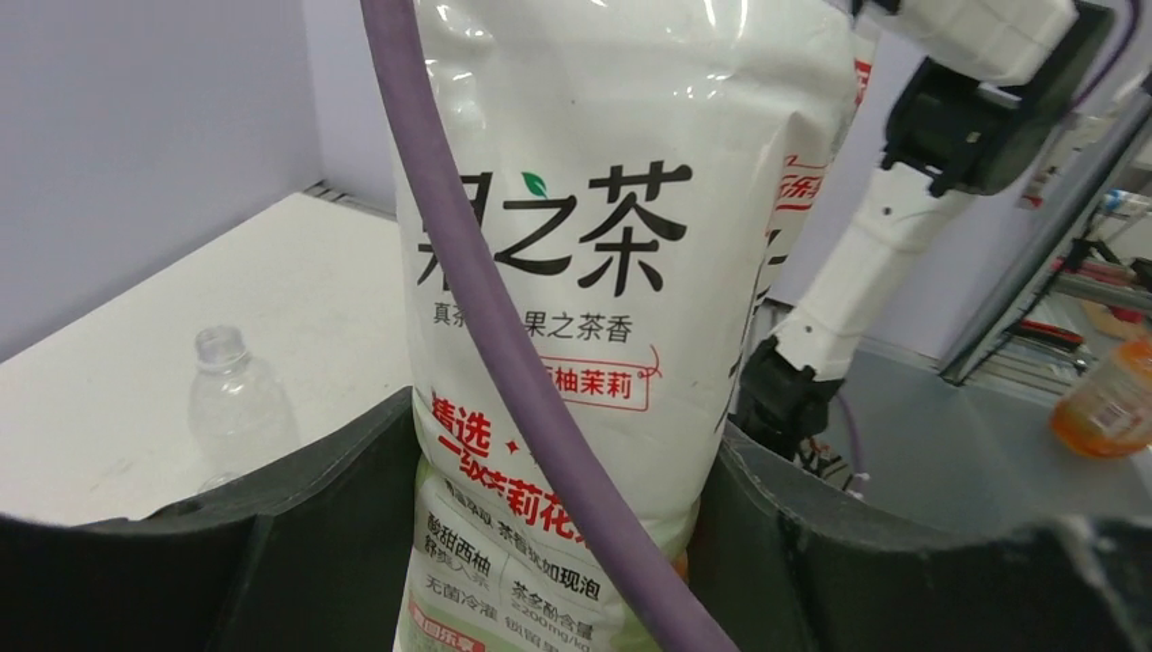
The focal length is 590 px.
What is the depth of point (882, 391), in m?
0.77
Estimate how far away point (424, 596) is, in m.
0.12
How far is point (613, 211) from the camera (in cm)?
8.4
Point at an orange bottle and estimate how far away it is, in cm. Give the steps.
Location: (1102, 414)
Edge pixels: (1101, 361), (1101, 457)
Size in pixels = 457 − 361 = 96 px
Actual size ≈ 11.9 cm
Depth = focal length × actual size ÷ size in pixels = 590 × 11.9 ÷ 96 = 73.1 cm
